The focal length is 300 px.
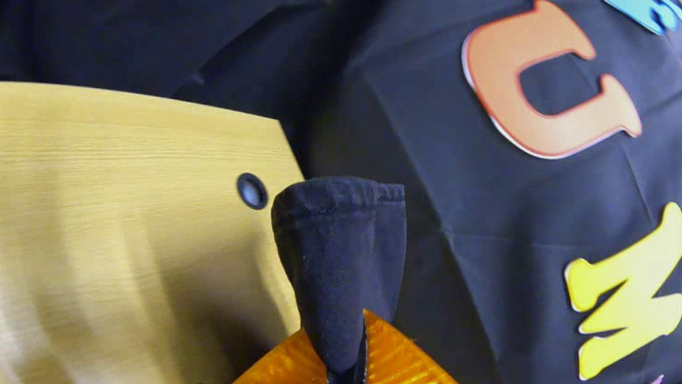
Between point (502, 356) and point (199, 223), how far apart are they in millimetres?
573

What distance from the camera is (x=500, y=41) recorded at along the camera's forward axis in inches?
16.51

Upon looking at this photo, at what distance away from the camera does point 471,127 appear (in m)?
0.448

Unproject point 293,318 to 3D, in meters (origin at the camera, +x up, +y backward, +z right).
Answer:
(-0.197, -0.367, -0.067)

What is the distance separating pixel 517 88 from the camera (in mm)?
414

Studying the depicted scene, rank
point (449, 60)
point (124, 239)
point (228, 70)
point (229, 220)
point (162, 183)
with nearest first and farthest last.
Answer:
point (124, 239) → point (162, 183) → point (229, 220) → point (449, 60) → point (228, 70)

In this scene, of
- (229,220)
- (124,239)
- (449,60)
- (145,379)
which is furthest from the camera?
(449,60)

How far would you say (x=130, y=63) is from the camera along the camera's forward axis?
0.507m

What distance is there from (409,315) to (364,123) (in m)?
0.409

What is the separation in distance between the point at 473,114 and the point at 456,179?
131 millimetres

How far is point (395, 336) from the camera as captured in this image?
0.113m

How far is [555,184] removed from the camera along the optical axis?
395 mm

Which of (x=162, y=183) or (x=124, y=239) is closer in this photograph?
(x=124, y=239)

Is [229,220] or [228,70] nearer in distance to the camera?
[229,220]

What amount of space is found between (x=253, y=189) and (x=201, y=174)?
97 millimetres

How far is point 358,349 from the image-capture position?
0.343ft

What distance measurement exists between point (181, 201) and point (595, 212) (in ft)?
2.040

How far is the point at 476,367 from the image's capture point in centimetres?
43.2

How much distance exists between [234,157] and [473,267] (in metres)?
0.436

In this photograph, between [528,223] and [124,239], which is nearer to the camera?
[124,239]

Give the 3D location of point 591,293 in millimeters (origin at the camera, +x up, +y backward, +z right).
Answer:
(-204, -351, 447)

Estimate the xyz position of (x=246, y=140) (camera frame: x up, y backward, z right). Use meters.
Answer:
(0.098, -0.468, -0.159)

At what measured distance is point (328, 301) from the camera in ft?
0.372
